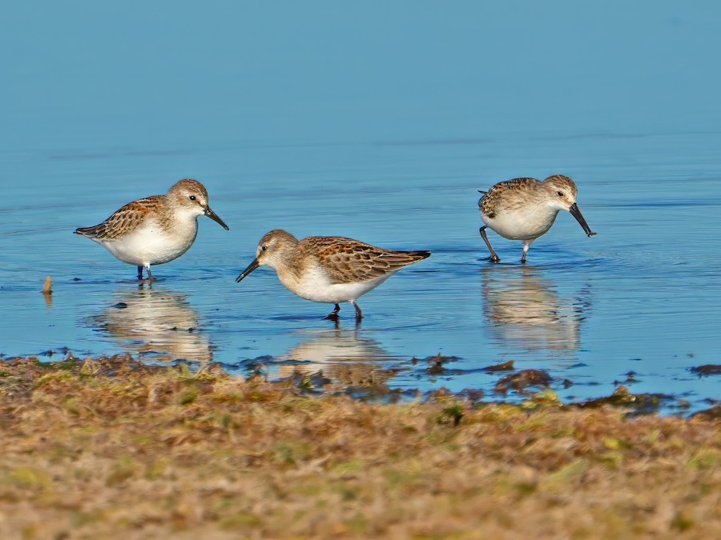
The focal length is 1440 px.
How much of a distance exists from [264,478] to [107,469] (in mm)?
736

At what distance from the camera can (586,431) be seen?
24.4ft

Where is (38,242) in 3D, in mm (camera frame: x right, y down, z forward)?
(-3630, -307, 16197)

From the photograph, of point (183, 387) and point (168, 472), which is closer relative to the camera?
point (168, 472)

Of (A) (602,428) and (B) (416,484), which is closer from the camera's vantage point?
(B) (416,484)

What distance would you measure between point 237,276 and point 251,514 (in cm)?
864

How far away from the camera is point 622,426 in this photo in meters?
7.56

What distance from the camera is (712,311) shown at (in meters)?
11.6

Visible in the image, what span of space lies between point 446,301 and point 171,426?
17.8 feet

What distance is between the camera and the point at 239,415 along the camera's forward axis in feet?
25.4

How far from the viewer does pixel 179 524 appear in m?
5.70

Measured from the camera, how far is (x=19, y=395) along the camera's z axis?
28.0 feet

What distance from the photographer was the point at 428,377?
31.3 feet

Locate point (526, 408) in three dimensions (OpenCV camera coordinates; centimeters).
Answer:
(96, 80, 834)

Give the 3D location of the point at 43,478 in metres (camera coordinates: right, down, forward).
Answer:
(-1.40, 0.92, 6.36)

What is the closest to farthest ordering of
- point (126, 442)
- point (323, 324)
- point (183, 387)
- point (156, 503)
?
point (156, 503) < point (126, 442) < point (183, 387) < point (323, 324)

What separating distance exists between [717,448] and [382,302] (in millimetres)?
5897

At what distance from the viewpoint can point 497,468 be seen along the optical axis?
660cm

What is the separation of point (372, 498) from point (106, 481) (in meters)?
1.22

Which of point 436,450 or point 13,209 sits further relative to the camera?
point 13,209

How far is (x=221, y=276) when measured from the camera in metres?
14.4

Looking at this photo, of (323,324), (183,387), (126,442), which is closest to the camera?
(126,442)

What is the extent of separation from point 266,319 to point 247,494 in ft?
19.6
